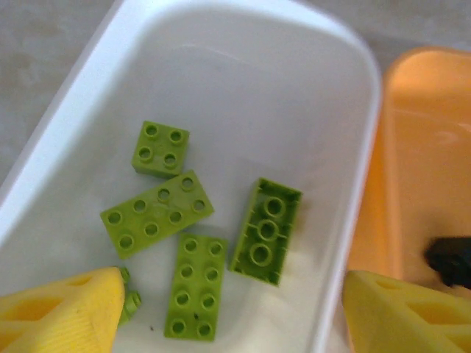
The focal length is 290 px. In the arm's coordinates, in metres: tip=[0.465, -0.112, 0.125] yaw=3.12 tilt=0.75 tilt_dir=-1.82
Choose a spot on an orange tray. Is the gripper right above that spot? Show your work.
Orange tray: at (417, 191)
Going straight down, the gripper lands at: (202, 272)
Gap right in the image: about 0.175 m
Gap up in the image: about 0.062 m
Image right, in the arm's axes = (cos(yaw), sin(yaw)) = (cos(3.12), sin(3.12)) = (-1.000, 0.022)
Image up, in the arm's axes = (-sin(yaw), cos(yaw)) = (-0.022, -1.000)
Move = gap right * image right + gap up * image up = 0.175 * (-1.000, 0.022) + 0.062 * (-0.022, -1.000) = (-0.176, -0.058) m
Goal = tip + move = (0.465, -0.112) + (-0.176, -0.058) = (0.289, -0.170) m
Distance to move = sqrt((-0.176)^2 + (-0.058)^2) = 0.185 m
Lined up (within 0.02 m)? 0.185 >= 0.02, so no
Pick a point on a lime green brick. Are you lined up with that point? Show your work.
Lime green brick: at (195, 296)
Going straight down, the gripper lands at: (202, 272)
Gap right in the image: about -0.004 m
Gap up in the image: about -0.013 m
Image right, in the arm's axes = (cos(yaw), sin(yaw)) = (cos(3.12), sin(3.12)) = (-1.000, 0.022)
Image up, in the arm's axes = (-sin(yaw), cos(yaw)) = (-0.022, -1.000)
Move = gap right * image right + gap up * image up = -0.004 * (-1.000, 0.022) + (-0.013) * (-0.022, -1.000) = (0.004, 0.013) m
Goal = tip + move = (0.465, -0.112) + (0.004, 0.013) = (0.469, -0.099) m
Distance to move = sqrt(0.004^2 + 0.013^2) = 0.014 m
Lined up (within 0.02 m)? 0.014 < 0.02, so yes
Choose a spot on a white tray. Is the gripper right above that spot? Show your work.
White tray: at (272, 84)
Going straight down, the gripper lands at: (202, 272)
Gap right in the image: about 0.052 m
Gap up in the image: about 0.143 m
Image right, in the arm's axes = (cos(yaw), sin(yaw)) = (cos(3.12), sin(3.12)) = (-1.000, 0.022)
Image up, in the arm's axes = (-sin(yaw), cos(yaw)) = (-0.022, -1.000)
Move = gap right * image right + gap up * image up = 0.052 * (-1.000, 0.022) + 0.143 * (-0.022, -1.000) = (-0.055, -0.142) m
Goal = tip + move = (0.465, -0.112) + (-0.055, -0.142) = (0.410, -0.254) m
Distance to move = sqrt((-0.055)^2 + (-0.142)^2) = 0.152 m
Lined up (within 0.02 m)? 0.152 >= 0.02, so no
